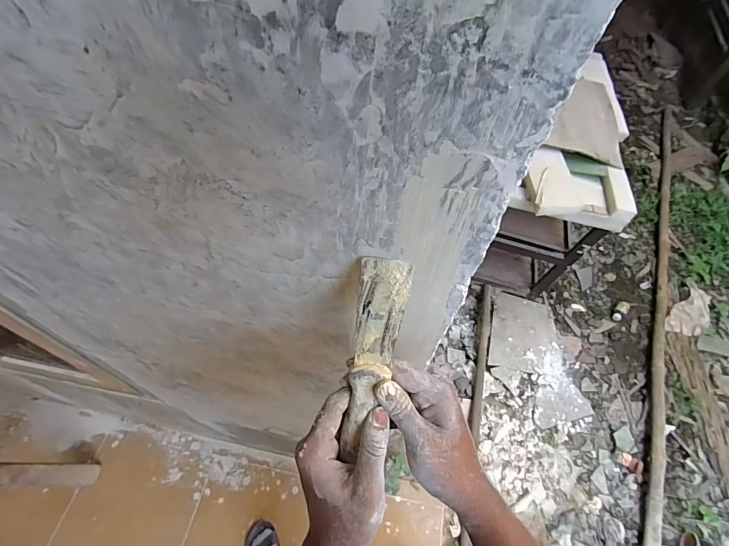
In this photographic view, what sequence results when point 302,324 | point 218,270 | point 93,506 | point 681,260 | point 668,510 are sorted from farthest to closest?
point 681,260
point 668,510
point 93,506
point 302,324
point 218,270

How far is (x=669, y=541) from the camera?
4.093 ft

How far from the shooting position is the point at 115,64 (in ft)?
0.603

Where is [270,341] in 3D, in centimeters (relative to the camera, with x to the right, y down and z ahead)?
(-10.9, 8.0, 44.6)

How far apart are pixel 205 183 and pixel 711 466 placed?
1884 mm

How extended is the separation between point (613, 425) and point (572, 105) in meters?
1.203

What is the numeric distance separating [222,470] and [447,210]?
133.1 cm

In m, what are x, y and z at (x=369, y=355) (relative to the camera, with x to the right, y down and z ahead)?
(0.004, 0.063, 0.294)

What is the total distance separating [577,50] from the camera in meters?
0.140

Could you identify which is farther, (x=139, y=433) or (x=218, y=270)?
(x=139, y=433)

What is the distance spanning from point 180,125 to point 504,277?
5.611ft

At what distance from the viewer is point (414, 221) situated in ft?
0.758

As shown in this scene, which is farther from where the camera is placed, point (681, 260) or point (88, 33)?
point (681, 260)

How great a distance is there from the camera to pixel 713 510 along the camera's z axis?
4.202 ft

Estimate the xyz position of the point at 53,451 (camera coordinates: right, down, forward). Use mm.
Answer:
(-1009, 580, 1245)

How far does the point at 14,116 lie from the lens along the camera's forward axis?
22.4cm

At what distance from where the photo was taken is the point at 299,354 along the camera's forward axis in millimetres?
463

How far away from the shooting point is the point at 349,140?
0.193 meters

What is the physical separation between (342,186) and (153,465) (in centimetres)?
139.9

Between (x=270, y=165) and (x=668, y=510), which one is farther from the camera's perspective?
(x=668, y=510)

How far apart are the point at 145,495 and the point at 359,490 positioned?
1.275m

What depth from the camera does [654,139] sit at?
2.177 meters

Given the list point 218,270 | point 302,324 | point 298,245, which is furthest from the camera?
point 302,324
